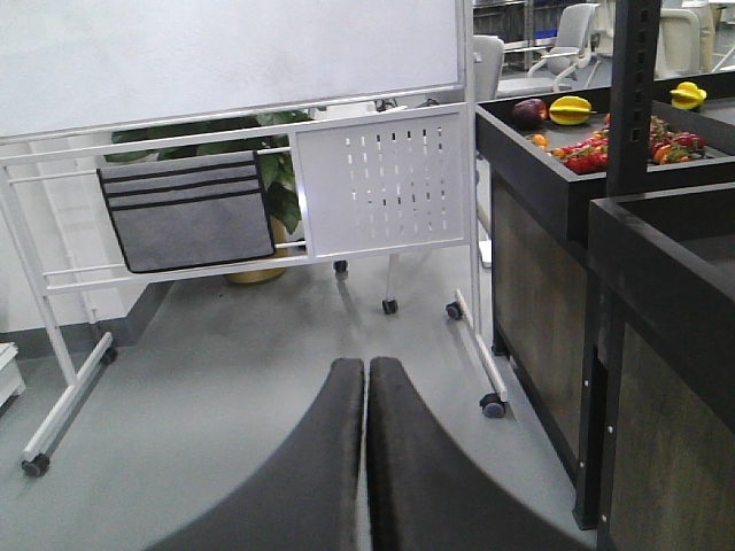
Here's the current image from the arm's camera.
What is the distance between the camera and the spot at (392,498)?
7.0 cm
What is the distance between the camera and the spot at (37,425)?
168.6 cm
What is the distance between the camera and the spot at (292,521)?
6.3 cm
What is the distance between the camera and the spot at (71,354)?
202.0 cm
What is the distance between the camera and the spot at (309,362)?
181.6 cm
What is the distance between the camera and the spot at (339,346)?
187.1 cm
